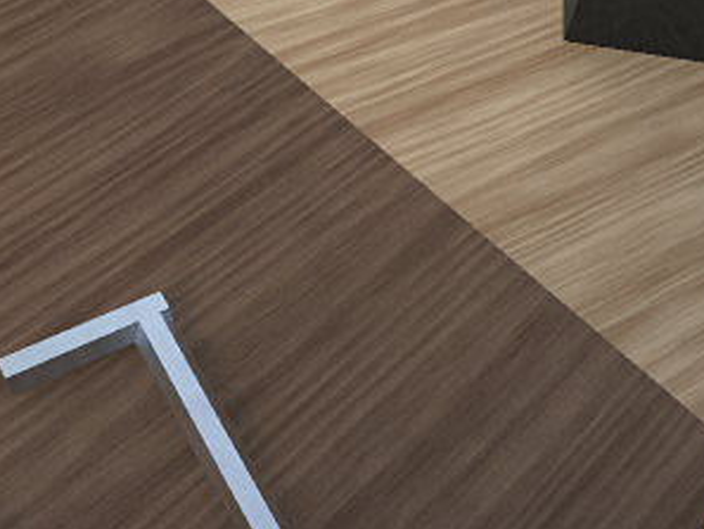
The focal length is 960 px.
Which is further off, the spot at (x=167, y=219) or the hex key seen at (x=214, y=459)? spot at (x=167, y=219)
what is distance of the spot at (x=72, y=84) to the camera
(Unit: cm) No need to be exact. 18
How far off is the spot at (x=228, y=107) from whoever took this picture? (Unit: cm) No need to be exact. 18
Who's closer to the camera, the spot at (x=510, y=96) or the spot at (x=408, y=311)? spot at (x=408, y=311)
Guess how far the spot at (x=335, y=321) is from the lens. (Unit: cm) No need to be exact. 16
For this image, determine the depth of the spot at (x=641, y=271). (Unit: cm) No need to be exact. 17
